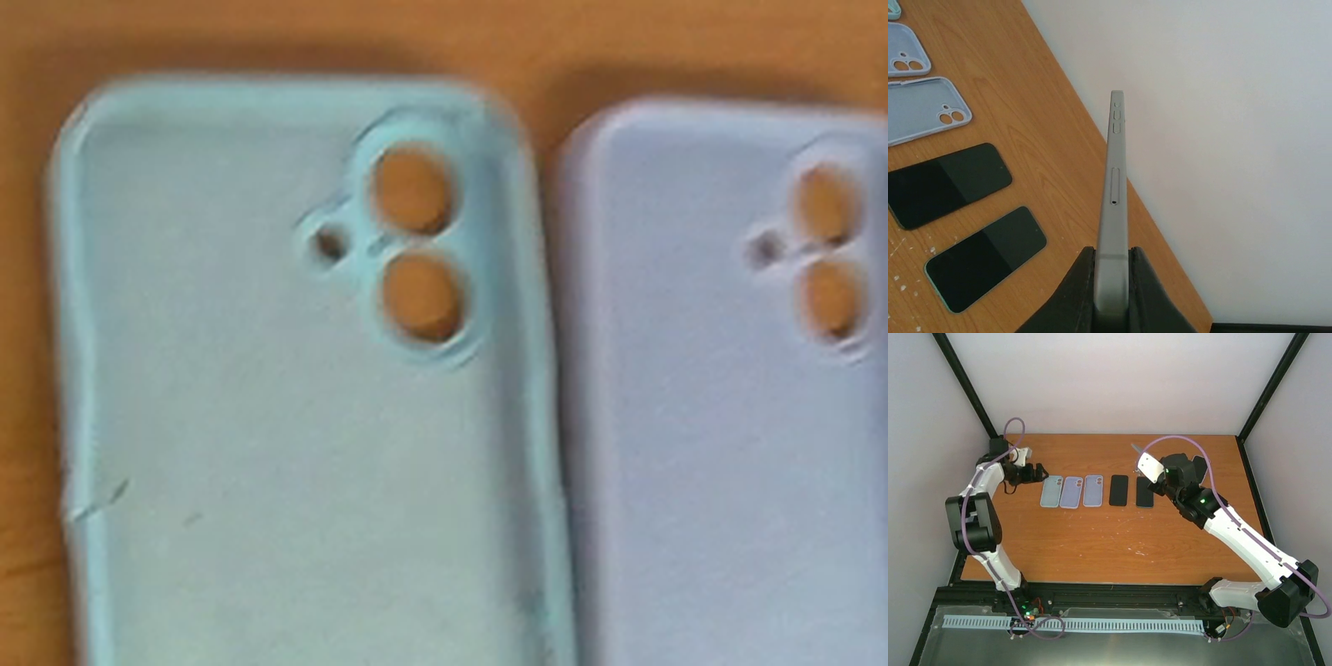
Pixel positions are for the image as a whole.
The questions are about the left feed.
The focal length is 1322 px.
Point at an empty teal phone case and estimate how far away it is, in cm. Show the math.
Position in the image: (317, 579)
Opposite edges: (74, 610), (571, 570)
Apparent size = sqrt((571 - 74)^2 + (610 - 570)^2) = 499 px
Physical size ≈ 8.1 cm
Depth = focal length * physical size / apparent size = 1322 * 8.1 / 499 = 21.5 cm
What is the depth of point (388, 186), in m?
0.217
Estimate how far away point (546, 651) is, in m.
0.219
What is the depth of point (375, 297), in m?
0.213
